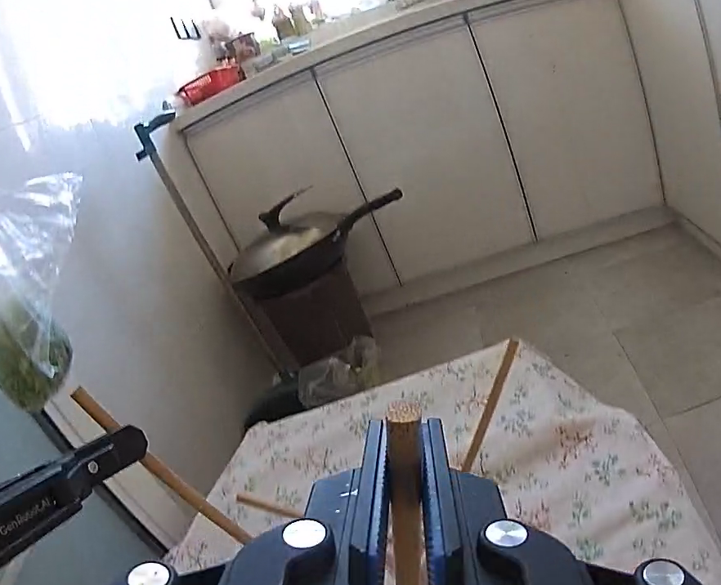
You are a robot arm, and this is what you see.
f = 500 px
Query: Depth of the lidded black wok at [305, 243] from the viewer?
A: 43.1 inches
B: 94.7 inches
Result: A
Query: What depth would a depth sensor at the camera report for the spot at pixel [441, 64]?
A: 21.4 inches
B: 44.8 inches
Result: B
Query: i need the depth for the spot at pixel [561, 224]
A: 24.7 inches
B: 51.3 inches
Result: B
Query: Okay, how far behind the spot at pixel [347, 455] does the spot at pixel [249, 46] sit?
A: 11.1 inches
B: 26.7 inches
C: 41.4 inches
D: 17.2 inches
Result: C
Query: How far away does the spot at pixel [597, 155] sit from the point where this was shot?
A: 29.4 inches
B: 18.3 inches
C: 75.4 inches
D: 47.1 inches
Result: D
